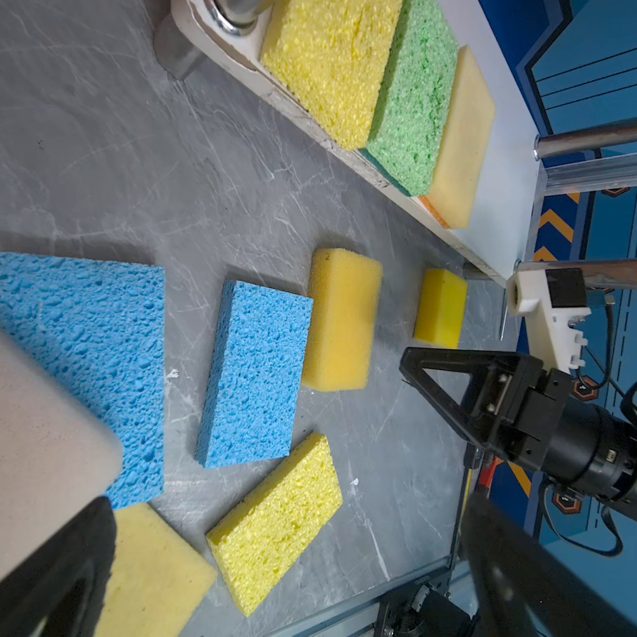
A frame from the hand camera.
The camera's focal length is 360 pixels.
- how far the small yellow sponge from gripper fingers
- roughly 377 mm
